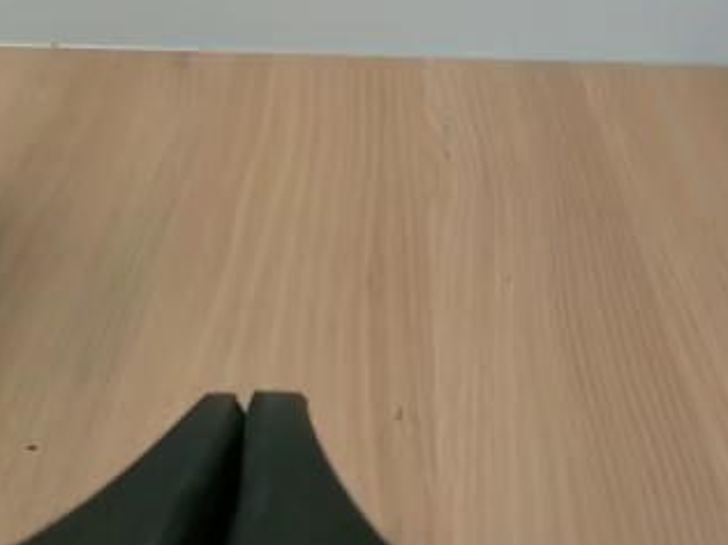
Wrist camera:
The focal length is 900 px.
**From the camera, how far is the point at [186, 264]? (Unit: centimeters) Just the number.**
34.5

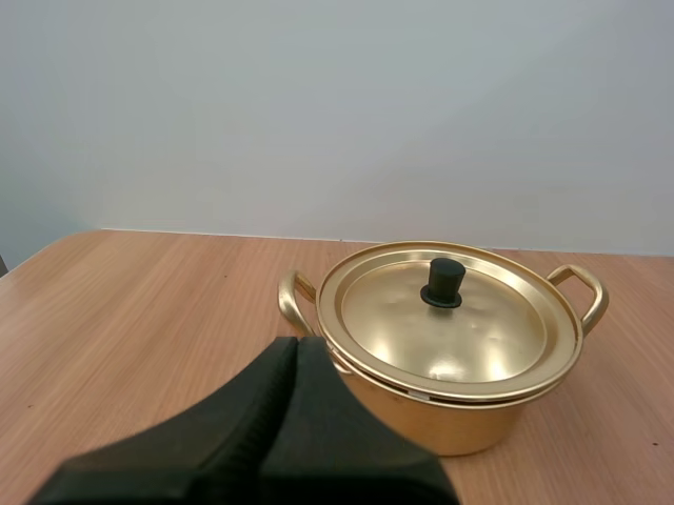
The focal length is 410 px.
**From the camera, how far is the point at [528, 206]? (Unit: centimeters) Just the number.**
47.6

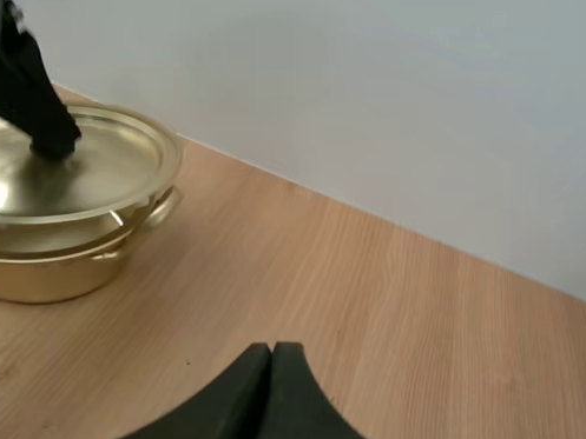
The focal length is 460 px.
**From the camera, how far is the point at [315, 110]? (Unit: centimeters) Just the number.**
48.9

